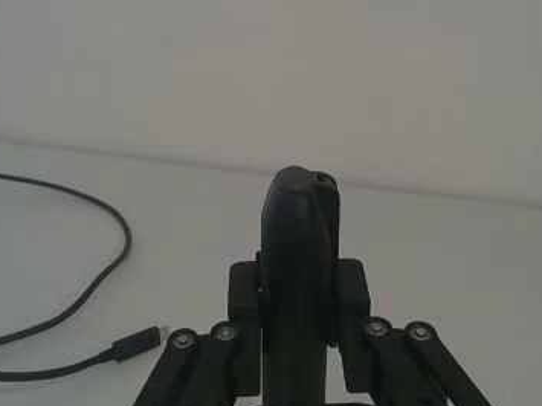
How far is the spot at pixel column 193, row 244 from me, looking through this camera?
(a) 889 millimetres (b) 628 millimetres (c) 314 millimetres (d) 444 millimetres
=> d
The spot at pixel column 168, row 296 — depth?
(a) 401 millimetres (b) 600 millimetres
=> a
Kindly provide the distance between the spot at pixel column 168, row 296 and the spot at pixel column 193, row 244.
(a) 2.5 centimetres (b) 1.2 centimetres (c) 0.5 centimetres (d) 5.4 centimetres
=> d
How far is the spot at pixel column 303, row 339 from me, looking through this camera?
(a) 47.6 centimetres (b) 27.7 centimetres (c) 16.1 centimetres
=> c
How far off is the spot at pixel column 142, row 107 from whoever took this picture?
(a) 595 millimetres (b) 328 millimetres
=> a
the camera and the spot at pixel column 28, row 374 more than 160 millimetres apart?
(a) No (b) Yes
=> b
